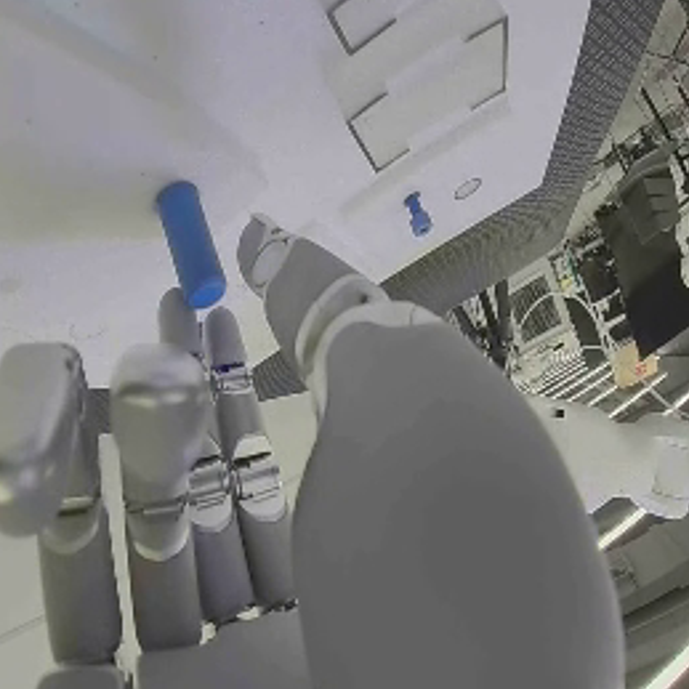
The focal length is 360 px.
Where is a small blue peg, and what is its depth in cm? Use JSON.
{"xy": [190, 243], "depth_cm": 12.0}
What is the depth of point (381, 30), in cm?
9.0
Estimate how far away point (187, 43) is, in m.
0.08
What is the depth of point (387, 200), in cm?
21.1
